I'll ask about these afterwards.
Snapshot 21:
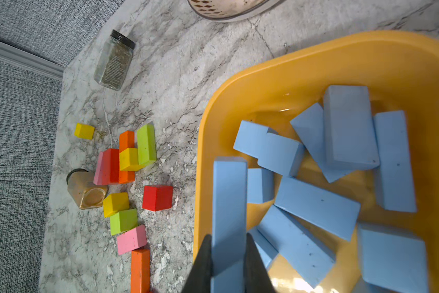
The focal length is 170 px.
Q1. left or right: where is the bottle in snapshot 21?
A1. Left.

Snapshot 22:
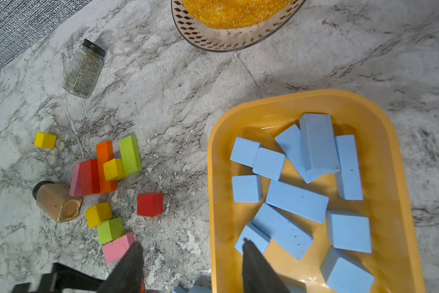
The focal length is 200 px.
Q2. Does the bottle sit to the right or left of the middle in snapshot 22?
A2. Left.

